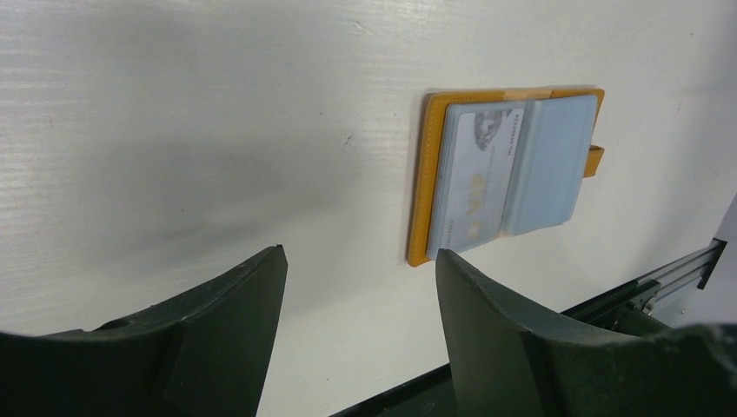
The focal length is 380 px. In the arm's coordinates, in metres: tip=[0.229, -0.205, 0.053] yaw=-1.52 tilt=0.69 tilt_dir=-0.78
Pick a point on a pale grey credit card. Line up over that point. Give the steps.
Pale grey credit card: at (482, 125)
Going straight down, the gripper lands at: (315, 210)
Error right in the picture ≈ 0.096 m
Error up in the picture ≈ 0.033 m
Picture right, in the arm's axes = (cos(yaw), sin(yaw)) = (cos(-1.52), sin(-1.52)) = (0.051, -0.999)
Picture up, in the arm's axes = (-sin(yaw), cos(yaw)) = (0.999, 0.051)
Move = error right * picture right + error up * picture up = 0.096 * (0.051, -0.999) + 0.033 * (0.999, 0.051) = (0.038, -0.094) m
Goal = tip + move = (0.229, -0.205) + (0.038, -0.094) = (0.267, -0.299) m
Length of the move = sqrt(0.038^2 + (-0.094)^2) = 0.101 m
Lined up before moving (within 0.02 m)? 0.101 >= 0.02, so no
